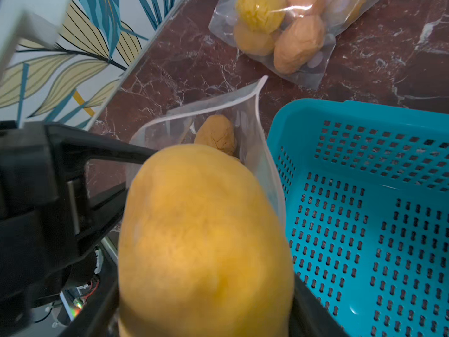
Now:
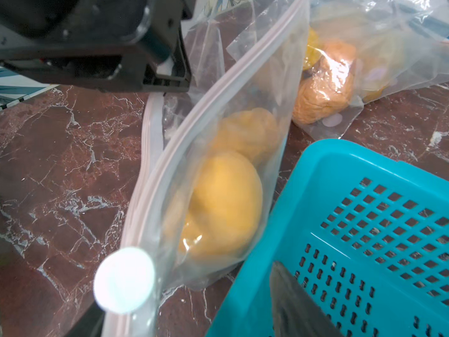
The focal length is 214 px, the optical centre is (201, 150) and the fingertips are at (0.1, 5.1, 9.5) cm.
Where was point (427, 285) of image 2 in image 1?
[411, 179]
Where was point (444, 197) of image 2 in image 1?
[394, 121]
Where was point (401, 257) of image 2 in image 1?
[386, 166]
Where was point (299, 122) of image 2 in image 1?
[285, 75]
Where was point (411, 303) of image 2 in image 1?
[400, 193]
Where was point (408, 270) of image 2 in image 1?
[394, 172]
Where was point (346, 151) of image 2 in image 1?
[306, 106]
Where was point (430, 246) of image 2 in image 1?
[401, 153]
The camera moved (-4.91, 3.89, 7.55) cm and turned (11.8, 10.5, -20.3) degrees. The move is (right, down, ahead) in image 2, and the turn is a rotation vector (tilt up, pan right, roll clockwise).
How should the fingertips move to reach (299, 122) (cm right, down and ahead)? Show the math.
Match in image 1: (285, 75)
Lens distortion: small
Corrected for the turn = (285, 75) rotated by (-11.8, -10.5, 20.3) degrees = (252, 148)
Disparity in x = 252 - 299 = -47 px
Pixels from centre = 252 - 201 = 51 px
Depth = (focal length × move right - pixels from centre × move ahead) / disparity = (214 × (-4.91) - 51 × 7.55) / (-47) = (-1050.74 - 385.05) / (-47) = -1435.79 / (-47) = 30.5 cm
Right of the camera ≈ 14.1 cm
Down from the camera ≈ -3.7 cm
Offset = (right, down, depth) - fingertips = (14.1, -3.7, 30.5) - (0.1, 5.1, 9.5) = (14.0, -8.8, 21.0) cm
Between the fingers? no
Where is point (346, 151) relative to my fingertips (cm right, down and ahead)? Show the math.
Match in image 1: (306, 106)
Lens distortion: small
Corrected for the turn = (306, 106) rotated by (-11.8, -10.5, 20.3) degrees = (262, 181)
Disparity in x = 262 - 346 = -84 px
Pixels from centre = 262 - 201 = 61 px
Depth = (focal length × move right - pixels from centre × move ahead) / disparity = (214 × (-4.91) - 61 × 7.55) / (-84) = (-1050.74 - 460.55) / (-84) = -1511.29 / (-84) = 18.0 cm
Right of the camera = (x - centre x) × depth / focal length = (346 - 201) × 18.0 / 214 = 12.2 cm
Down from the camera = (y - centre y) × depth / focal length = (151 - 150) × 18.0 / 214 = 0.1 cm
Offset = (right, down, depth) - fingertips = (12.2, 0.1, 18.0) - (0.1, 5.1, 9.5) = (12.1, -5.0, 8.5) cm
Between the fingers? no
